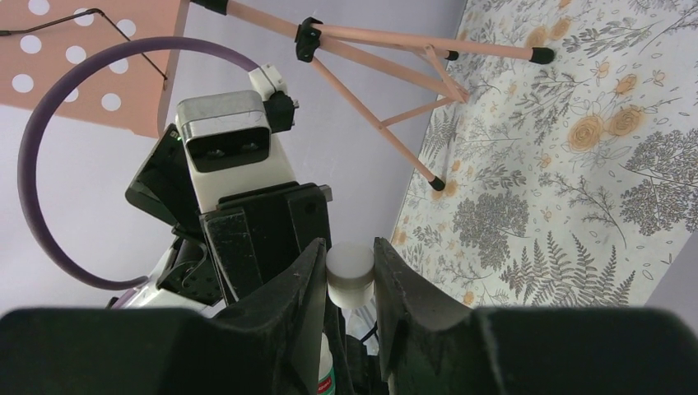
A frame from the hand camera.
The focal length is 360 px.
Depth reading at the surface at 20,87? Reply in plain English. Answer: It's roughly 38.2 centimetres from the lens.
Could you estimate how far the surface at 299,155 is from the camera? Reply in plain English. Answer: Somewhere near 75.7 centimetres.
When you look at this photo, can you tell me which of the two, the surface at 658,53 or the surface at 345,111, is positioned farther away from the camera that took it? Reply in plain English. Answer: Farther: the surface at 345,111
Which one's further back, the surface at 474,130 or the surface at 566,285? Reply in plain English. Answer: The surface at 474,130.
